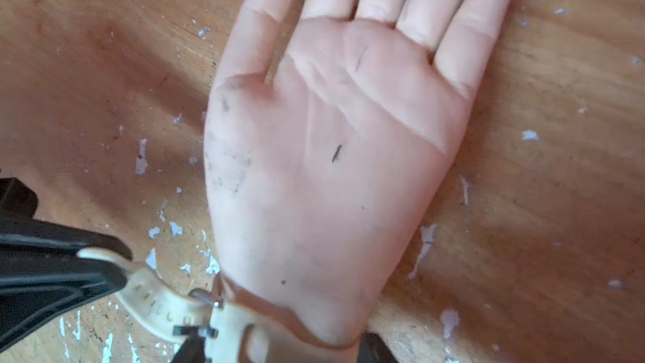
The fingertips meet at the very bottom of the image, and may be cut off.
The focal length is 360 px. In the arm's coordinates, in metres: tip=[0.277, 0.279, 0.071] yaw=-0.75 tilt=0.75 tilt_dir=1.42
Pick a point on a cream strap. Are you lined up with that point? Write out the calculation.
Cream strap: at (256, 351)
Going straight down, the gripper lands at: (306, 338)
Gap right in the picture ≈ -0.014 m
Gap up in the picture ≈ -0.003 m
Picture right, in the arm's axes = (cos(yaw), sin(yaw)) = (cos(-0.75), sin(-0.75)) = (0.732, -0.682)
Picture up, in the arm's axes = (-sin(yaw), cos(yaw)) = (0.682, 0.732)
Move = gap right × picture right + gap up × picture up = -0.014 × (0.732, -0.682) + (-0.003) × (0.682, 0.732) = (-0.012, 0.007) m
New position = tip + move = (0.277, 0.279) + (-0.012, 0.007) = (0.265, 0.286) m
Length of the move = √((-0.012)² + 0.007²) = 0.014 m
Lined up (within 0.02 m)? 0.014 < 0.02, so yes
